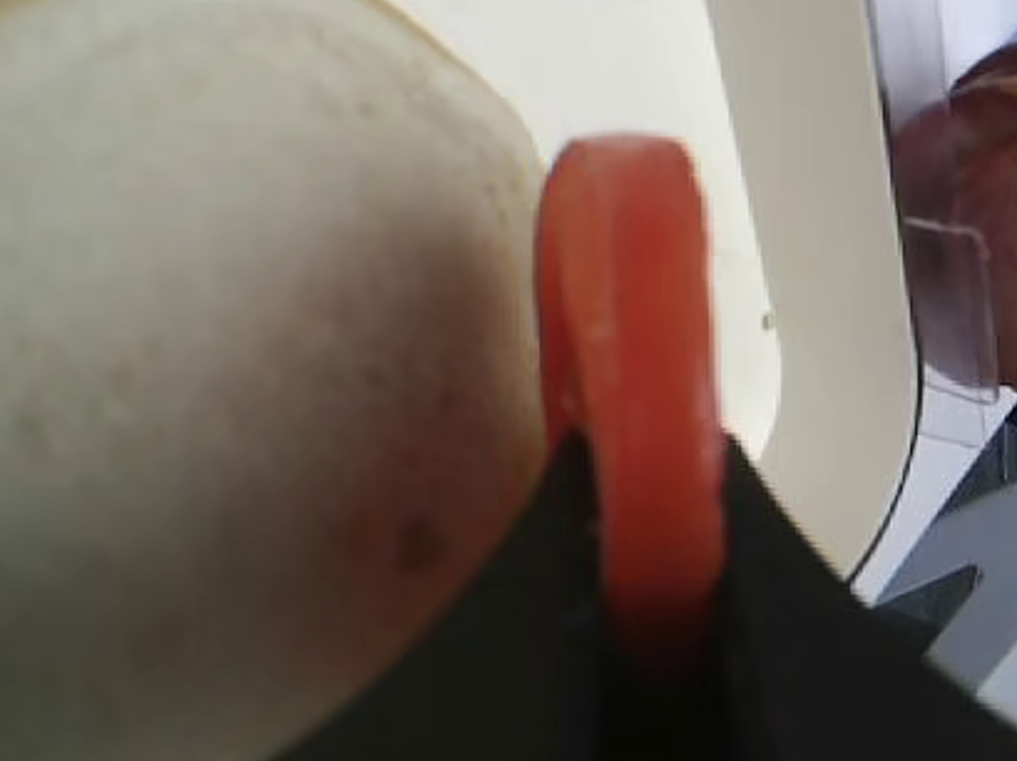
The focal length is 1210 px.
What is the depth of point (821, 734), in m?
0.067
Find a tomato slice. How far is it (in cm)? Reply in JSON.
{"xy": [622, 227], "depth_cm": 9.3}
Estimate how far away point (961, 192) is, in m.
0.214
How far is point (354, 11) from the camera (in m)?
0.125
